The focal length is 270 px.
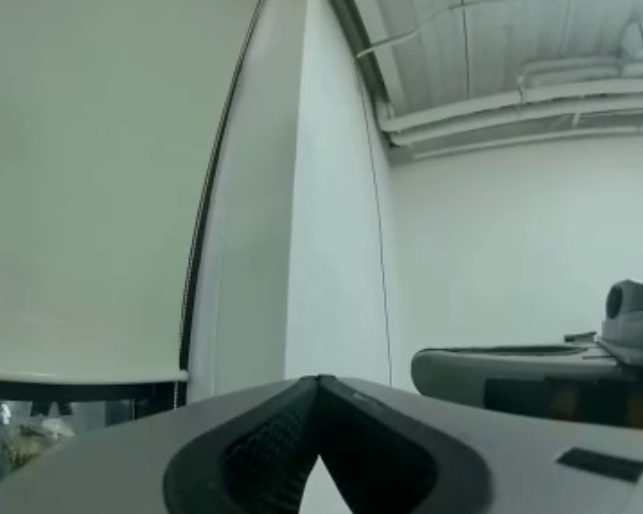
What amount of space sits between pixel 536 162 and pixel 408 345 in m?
1.63

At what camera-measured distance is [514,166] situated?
5.643 ft

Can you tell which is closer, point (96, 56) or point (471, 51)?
point (96, 56)

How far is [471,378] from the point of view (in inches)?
4.30

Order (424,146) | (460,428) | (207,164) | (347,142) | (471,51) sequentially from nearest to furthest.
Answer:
1. (460,428)
2. (207,164)
3. (347,142)
4. (471,51)
5. (424,146)

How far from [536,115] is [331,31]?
1469mm

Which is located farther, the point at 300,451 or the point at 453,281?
the point at 453,281

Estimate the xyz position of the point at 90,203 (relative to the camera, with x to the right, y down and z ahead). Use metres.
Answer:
(-0.338, -0.076, 0.319)

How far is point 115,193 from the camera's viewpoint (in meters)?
0.36

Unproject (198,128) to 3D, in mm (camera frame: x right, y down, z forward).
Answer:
(-271, -285, 531)

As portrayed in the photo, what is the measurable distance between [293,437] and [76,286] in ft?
1.27

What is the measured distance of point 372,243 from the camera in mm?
1065

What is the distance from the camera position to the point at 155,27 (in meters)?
0.40

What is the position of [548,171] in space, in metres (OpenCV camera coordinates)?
(1.653, -0.606, 1.594)

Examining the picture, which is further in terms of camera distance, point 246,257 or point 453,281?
point 453,281

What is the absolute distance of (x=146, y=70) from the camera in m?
0.40

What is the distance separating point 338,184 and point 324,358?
0.46 m

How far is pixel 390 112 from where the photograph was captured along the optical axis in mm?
1693

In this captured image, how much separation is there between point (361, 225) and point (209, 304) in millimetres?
603

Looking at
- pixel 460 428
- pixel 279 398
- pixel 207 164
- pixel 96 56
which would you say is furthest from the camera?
pixel 207 164

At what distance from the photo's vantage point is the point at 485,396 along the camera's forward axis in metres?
0.10

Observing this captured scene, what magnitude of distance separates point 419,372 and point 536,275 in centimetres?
189.9

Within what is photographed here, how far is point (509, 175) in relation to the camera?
172.7 centimetres
